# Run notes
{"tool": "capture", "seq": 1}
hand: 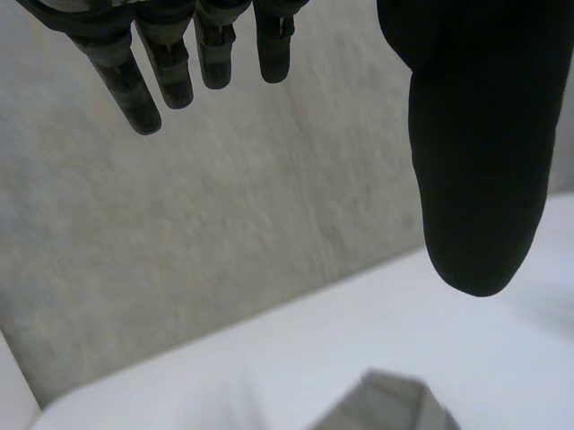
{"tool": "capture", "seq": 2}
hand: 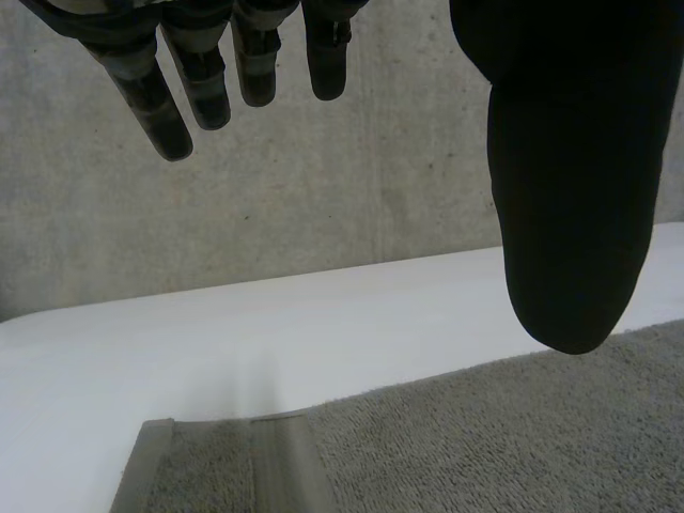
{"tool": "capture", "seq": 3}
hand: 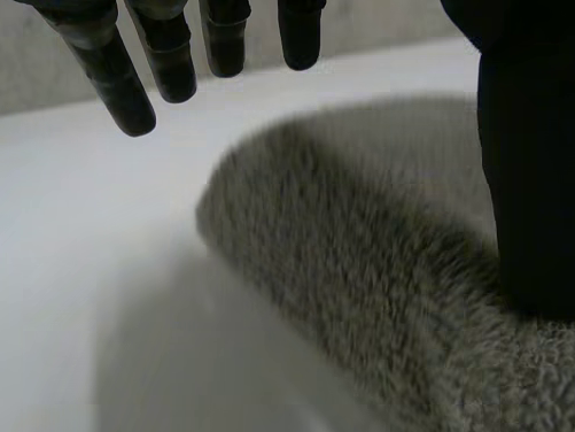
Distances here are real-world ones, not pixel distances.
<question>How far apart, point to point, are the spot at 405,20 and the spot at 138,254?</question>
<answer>~24.2 in</answer>
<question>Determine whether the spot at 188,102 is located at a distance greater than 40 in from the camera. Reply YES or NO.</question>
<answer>NO</answer>
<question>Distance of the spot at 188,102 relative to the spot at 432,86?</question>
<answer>~12.1 in</answer>
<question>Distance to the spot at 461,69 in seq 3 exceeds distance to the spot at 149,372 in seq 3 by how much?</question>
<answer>~15.1 in</answer>
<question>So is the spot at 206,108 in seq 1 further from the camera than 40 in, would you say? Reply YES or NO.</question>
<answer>NO</answer>
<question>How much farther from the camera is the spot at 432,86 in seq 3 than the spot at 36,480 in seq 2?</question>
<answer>10.2 in</answer>
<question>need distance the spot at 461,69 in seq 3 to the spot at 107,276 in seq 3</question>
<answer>~21.2 in</answer>
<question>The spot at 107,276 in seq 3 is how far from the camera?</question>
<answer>~11.6 in</answer>
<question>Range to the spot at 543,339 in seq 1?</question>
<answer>~17.9 in</answer>
